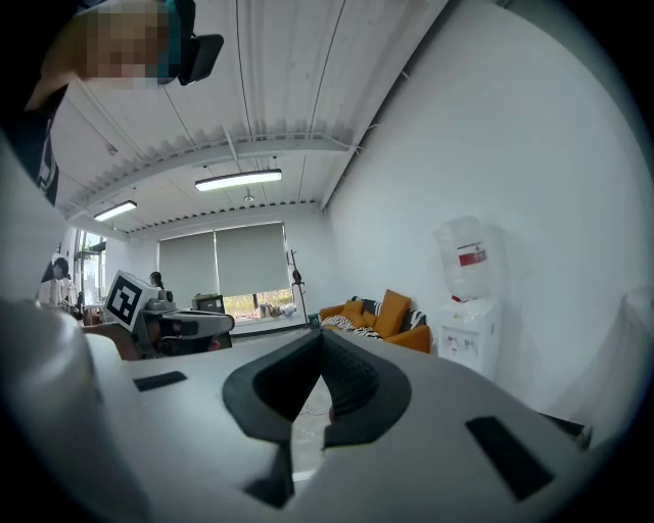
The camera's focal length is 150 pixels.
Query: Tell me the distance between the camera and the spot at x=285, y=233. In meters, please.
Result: 3.52
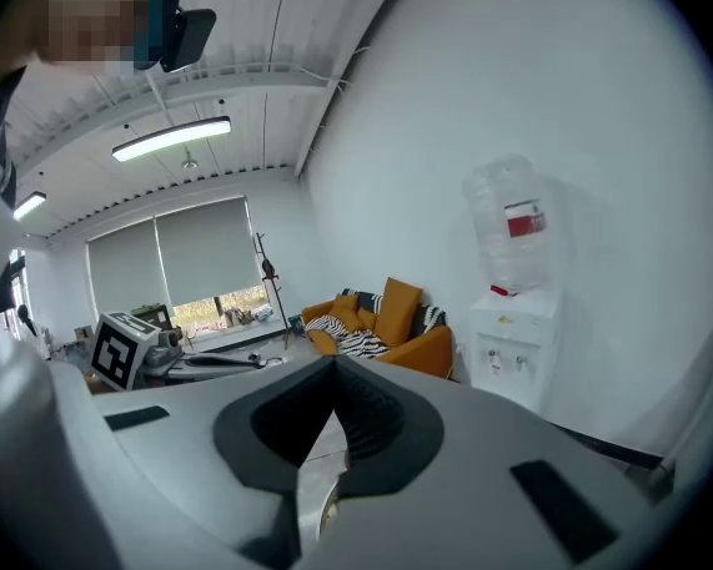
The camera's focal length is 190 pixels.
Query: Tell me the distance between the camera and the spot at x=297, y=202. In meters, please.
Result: 3.02
